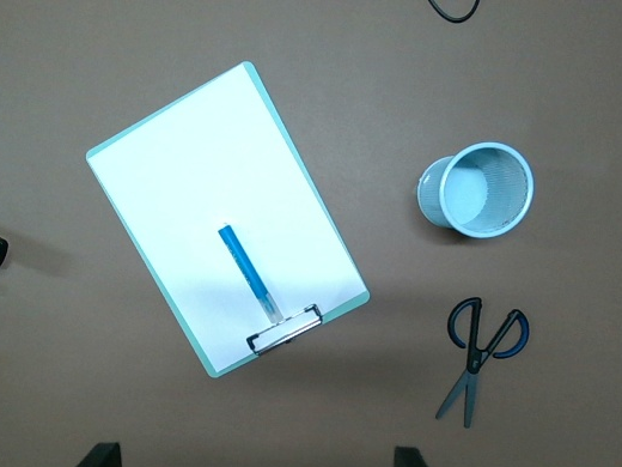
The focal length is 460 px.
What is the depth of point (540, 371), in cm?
56.3
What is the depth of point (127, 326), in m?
0.572
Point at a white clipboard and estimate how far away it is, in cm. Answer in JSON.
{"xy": [211, 162], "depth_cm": 53.6}
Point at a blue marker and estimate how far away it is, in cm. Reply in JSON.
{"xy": [230, 238], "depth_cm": 53.8}
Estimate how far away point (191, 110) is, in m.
0.528
